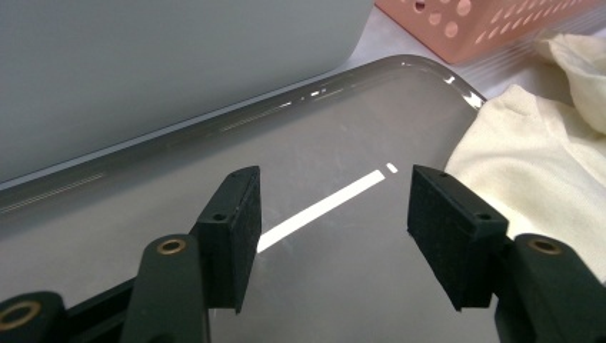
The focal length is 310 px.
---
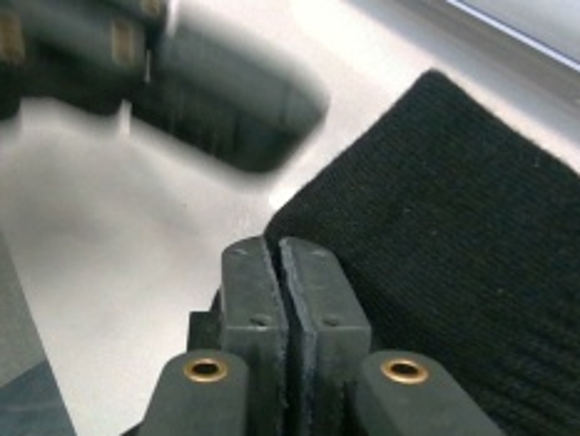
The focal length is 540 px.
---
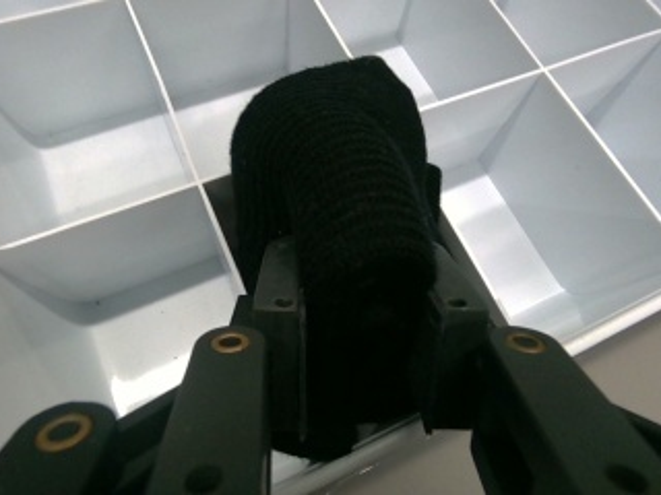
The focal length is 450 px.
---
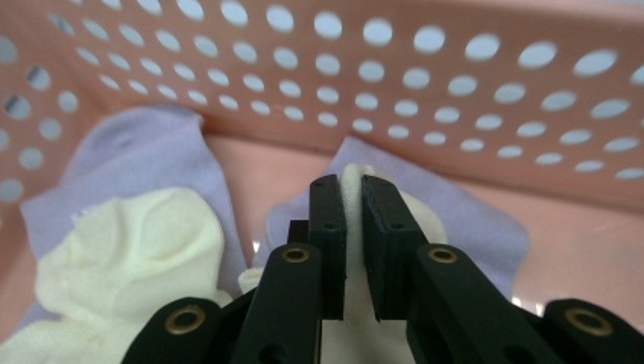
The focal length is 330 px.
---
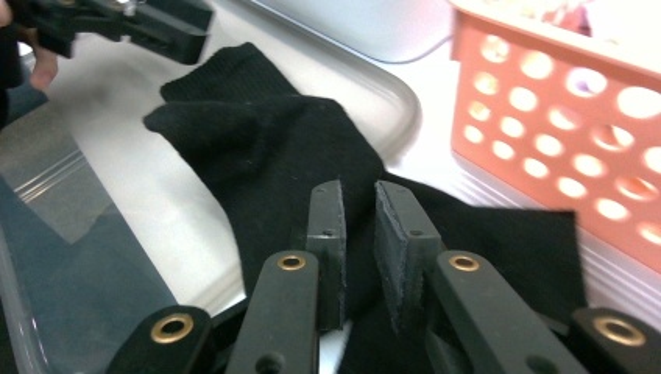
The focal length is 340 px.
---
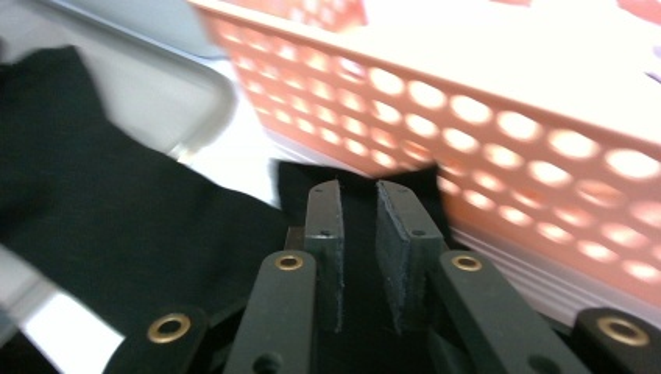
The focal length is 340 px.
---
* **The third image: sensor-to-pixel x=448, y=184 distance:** 19.8 cm
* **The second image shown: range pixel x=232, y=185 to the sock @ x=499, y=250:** 9.4 cm
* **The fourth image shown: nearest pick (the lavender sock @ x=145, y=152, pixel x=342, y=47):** pixel x=342, y=47
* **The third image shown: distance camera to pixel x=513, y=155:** 18.3 cm
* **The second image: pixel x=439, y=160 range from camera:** 10.5 cm
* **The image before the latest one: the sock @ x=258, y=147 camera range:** 18.5 cm
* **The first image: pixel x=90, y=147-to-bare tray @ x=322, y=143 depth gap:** 2.9 cm
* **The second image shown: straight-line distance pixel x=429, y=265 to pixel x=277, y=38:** 14.2 cm
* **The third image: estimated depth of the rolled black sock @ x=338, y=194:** 8.2 cm
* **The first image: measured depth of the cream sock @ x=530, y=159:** 15.3 cm
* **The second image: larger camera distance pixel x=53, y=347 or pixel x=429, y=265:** pixel x=53, y=347
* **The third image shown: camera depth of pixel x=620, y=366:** 17.9 cm
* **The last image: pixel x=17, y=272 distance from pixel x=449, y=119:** 21.1 cm
